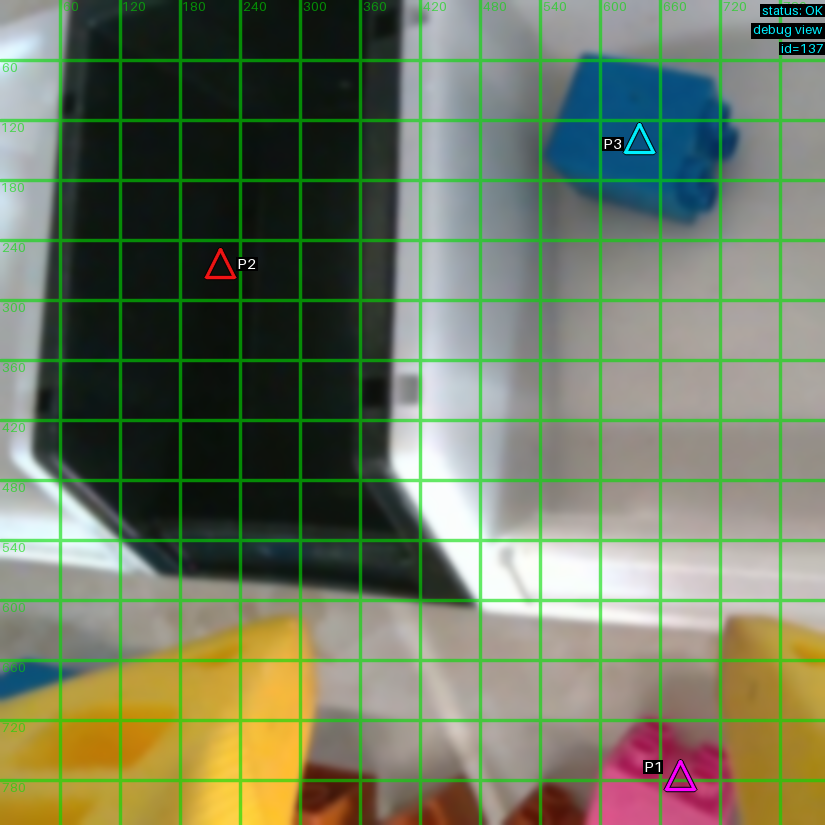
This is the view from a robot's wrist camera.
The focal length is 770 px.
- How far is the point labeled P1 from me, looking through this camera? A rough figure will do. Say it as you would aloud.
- One hundred ninety-four millimetres
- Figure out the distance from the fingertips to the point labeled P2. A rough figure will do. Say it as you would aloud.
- Two hundred twenty millimetres
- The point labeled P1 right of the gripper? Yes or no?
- Yes
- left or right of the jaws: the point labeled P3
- Right
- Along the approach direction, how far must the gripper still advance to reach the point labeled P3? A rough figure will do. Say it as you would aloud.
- One hundred thirty-eight millimetres
